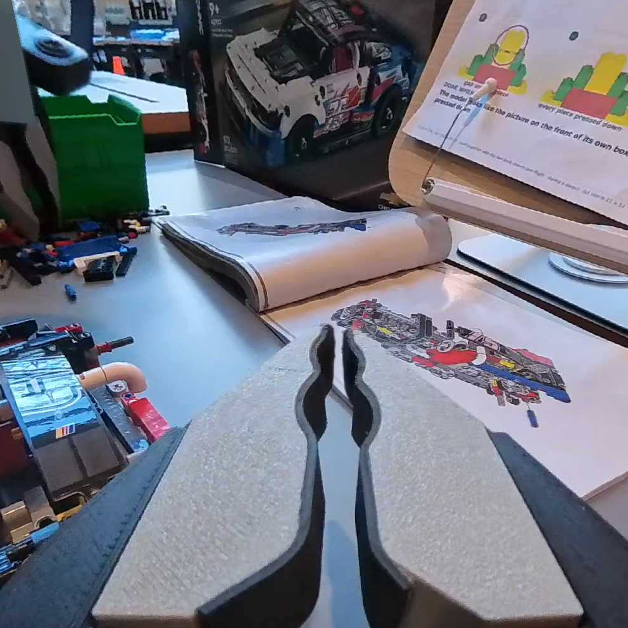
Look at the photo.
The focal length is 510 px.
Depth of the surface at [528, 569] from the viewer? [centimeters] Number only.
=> 6.5
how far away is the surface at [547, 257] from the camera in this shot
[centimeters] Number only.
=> 49.4
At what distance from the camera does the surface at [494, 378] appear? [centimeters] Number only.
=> 30.9
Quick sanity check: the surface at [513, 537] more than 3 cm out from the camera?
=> yes
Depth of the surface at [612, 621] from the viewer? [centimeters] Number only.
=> 5.7
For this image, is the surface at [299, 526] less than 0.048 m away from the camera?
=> no
